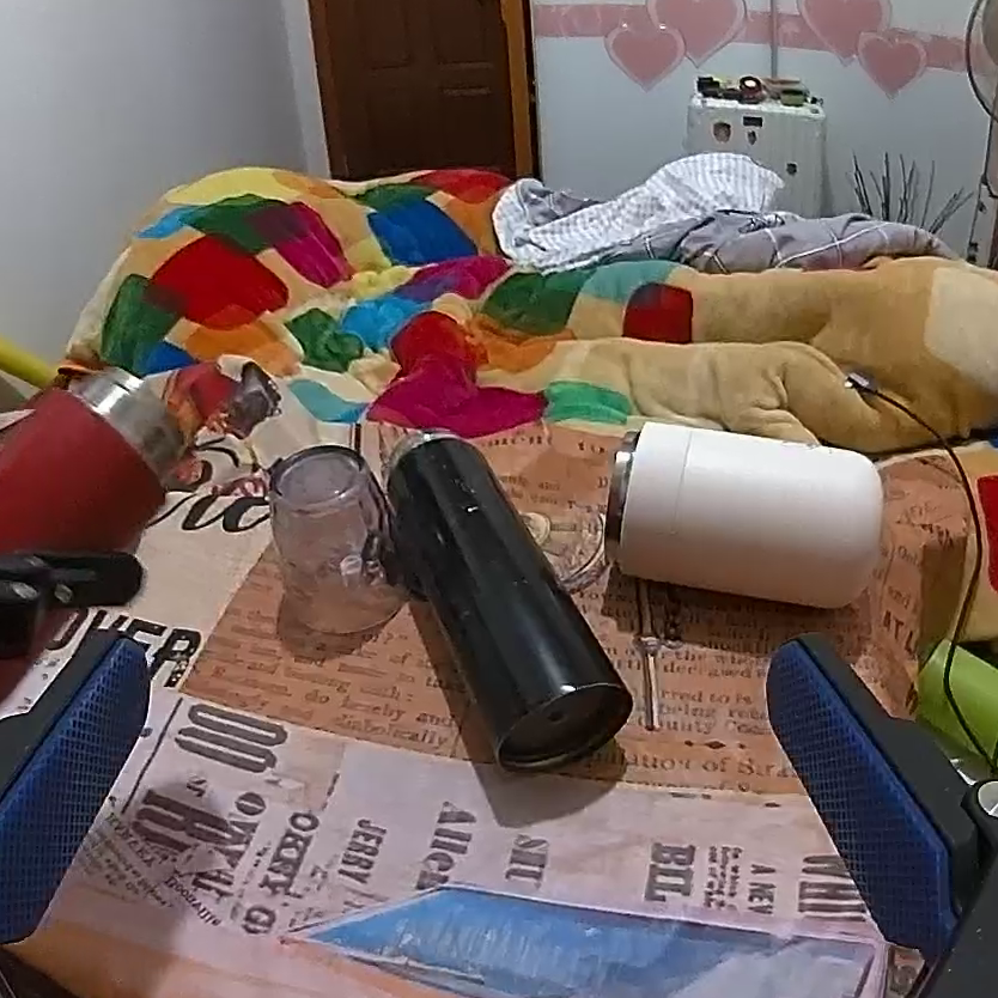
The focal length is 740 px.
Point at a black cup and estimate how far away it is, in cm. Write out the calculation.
Pixel: (504, 601)
Endpoints: (442, 632), (552, 568)
Span in pixels = sqrt((552 - 442)^2 + (632 - 568)^2) = 127 px
Actual span ≈ 5.9 cm
Depth = focal length * actual span / span in pixels = 740 * 5.9 / 127 = 34.4 cm
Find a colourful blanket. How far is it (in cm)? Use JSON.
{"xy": [474, 315], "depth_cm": 89.0}
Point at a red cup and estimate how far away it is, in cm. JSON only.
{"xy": [56, 481], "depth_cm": 21.5}
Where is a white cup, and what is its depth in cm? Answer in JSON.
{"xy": [749, 511], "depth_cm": 33.8}
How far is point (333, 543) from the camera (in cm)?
37.0
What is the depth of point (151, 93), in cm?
191.5
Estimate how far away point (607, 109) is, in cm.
201.5
